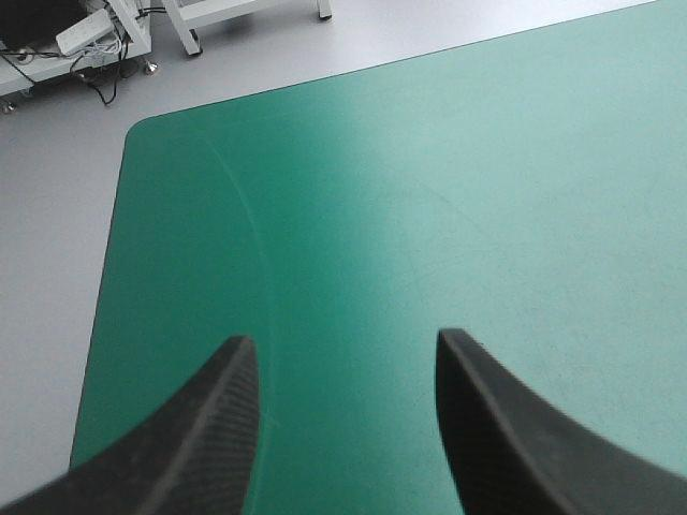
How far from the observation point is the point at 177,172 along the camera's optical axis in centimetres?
66.7

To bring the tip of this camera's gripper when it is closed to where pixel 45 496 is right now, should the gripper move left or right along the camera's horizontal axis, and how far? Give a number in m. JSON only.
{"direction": "left", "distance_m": 0.037}

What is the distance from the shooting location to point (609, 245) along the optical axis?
0.512m

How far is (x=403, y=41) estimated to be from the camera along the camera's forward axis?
189.8 cm

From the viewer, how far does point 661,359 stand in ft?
1.461

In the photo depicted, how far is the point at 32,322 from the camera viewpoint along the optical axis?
5.086ft

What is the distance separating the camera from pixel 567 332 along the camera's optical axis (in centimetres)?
47.2

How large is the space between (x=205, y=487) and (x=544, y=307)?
1.505 feet

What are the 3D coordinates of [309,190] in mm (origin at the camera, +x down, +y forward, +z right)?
(-47, 614, -35)

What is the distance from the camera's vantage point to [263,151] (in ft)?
2.169

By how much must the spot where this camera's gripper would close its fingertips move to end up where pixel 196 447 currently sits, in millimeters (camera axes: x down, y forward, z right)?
(0, -43, -22)

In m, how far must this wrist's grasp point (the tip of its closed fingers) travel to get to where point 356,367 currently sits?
0.377

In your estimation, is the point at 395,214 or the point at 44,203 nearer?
the point at 395,214

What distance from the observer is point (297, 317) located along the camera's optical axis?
52.3 centimetres

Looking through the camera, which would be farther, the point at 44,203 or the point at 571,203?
the point at 44,203

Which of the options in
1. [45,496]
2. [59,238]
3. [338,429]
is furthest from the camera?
[59,238]

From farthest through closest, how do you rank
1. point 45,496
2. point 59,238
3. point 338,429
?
point 59,238 > point 338,429 > point 45,496

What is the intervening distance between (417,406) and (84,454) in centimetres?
30.0

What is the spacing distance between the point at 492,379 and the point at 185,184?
1.989ft

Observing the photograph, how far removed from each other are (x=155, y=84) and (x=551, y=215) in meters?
1.893

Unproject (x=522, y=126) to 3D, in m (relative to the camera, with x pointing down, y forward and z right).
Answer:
(-0.122, 0.616, 0.211)

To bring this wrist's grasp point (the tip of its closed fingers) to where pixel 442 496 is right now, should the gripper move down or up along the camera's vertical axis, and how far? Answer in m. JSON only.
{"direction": "down", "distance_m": 0.175}

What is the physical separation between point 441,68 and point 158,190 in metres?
0.394

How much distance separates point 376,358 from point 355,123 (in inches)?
12.12

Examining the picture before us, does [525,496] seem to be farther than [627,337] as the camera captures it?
No

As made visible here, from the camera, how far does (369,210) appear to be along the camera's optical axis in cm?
58.3

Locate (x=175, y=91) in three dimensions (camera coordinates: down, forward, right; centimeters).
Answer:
(-53.1, 202.9, -62.3)
